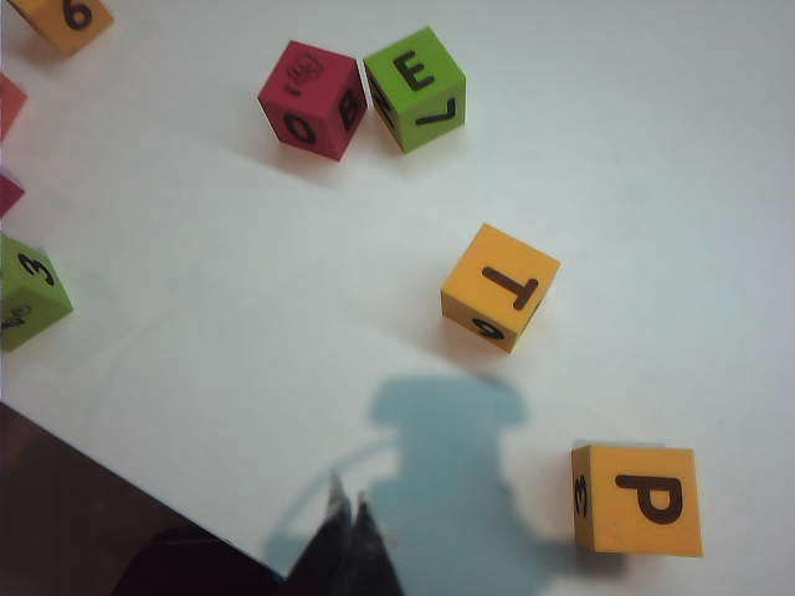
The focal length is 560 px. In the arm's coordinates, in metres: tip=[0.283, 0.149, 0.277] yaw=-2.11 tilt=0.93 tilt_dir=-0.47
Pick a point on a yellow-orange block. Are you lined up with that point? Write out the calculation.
Yellow-orange block: pixel (636, 493)
Going straight down, the gripper lands at: (429, 520)
Gap right in the image ≈ 0.104 m
Gap up in the image ≈ 0.015 m
Image right, in the arm's axes = (cos(yaw), sin(yaw)) = (cos(-2.11), sin(-2.11)) = (-0.513, -0.858)
Image up, in the arm's axes = (-sin(yaw), cos(yaw)) = (0.858, -0.513)
Move = gap right * image right + gap up * image up = 0.104 * (-0.513, -0.858) + 0.015 * (0.858, -0.513) = (-0.040, -0.097) m
Goal = tip + move = (0.283, 0.149) + (-0.040, -0.097) = (0.243, 0.052) m
Distance to move = sqrt((-0.040)^2 + (-0.097)^2) = 0.105 m
Lined up (within 0.02 m)? 0.105 >= 0.02, so no
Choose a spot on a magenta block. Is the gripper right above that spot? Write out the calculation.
Magenta block: pixel (313, 102)
Going straight down, the gripper lands at: (429, 520)
Gap right in the image ≈ -0.075 m
Gap up in the image ≈ 0.254 m
Image right, in the arm's axes = (cos(yaw), sin(yaw)) = (cos(-2.11), sin(-2.11)) = (-0.513, -0.858)
Image up, in the arm's axes = (-sin(yaw), cos(yaw)) = (0.858, -0.513)
Move = gap right * image right + gap up * image up = -0.075 * (-0.513, -0.858) + 0.254 * (0.858, -0.513) = (0.256, -0.066) m
Goal = tip + move = (0.283, 0.149) + (0.256, -0.066) = (0.539, 0.083) m
Distance to move = sqrt(0.256^2 + (-0.066)^2) = 0.264 m
Lined up (within 0.02 m)? 0.264 >= 0.02, so no
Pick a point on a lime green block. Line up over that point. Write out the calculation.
Lime green block: pixel (417, 83)
Going straight down, the gripper lands at: (429, 520)
Gap right in the image ≈ -0.006 m
Gap up in the image ≈ 0.265 m
Image right, in the arm's axes = (cos(yaw), sin(yaw)) = (cos(-2.11), sin(-2.11)) = (-0.513, -0.858)
Image up, in the arm's axes = (-sin(yaw), cos(yaw)) = (0.858, -0.513)
Move = gap right * image right + gap up * image up = -0.006 * (-0.513, -0.858) + 0.265 * (0.858, -0.513) = (0.230, -0.131) m
Goal = tip + move = (0.283, 0.149) + (0.230, -0.131) = (0.513, 0.018) m
Distance to move = sqrt(0.230^2 + (-0.131)^2) = 0.265 m
Lined up before moving (within 0.02 m)? 0.265 >= 0.02, so no
